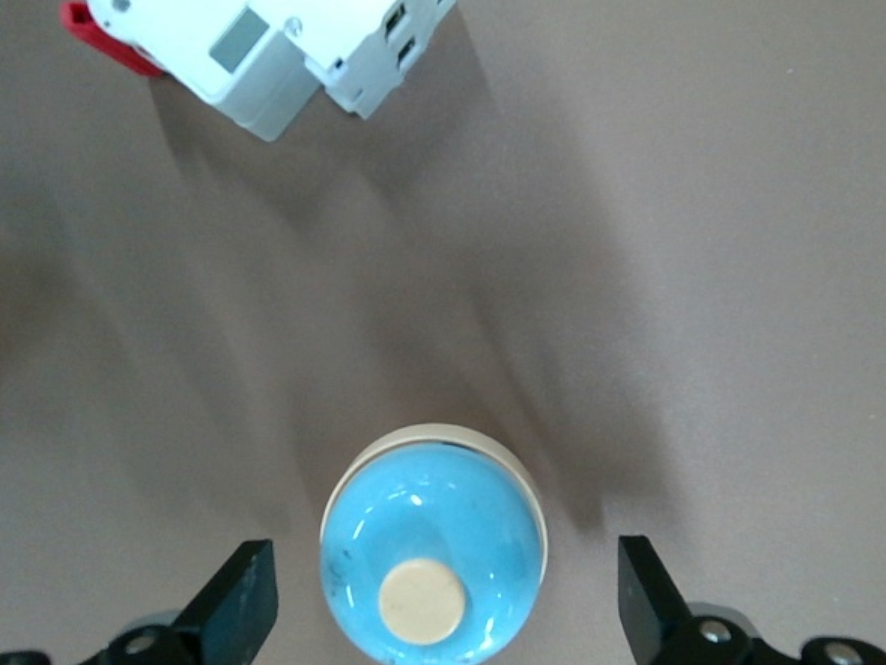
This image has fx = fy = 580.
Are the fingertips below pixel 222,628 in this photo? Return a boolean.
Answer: False
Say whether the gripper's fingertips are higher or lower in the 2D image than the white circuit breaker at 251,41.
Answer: Lower
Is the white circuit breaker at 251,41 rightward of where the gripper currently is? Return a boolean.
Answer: False
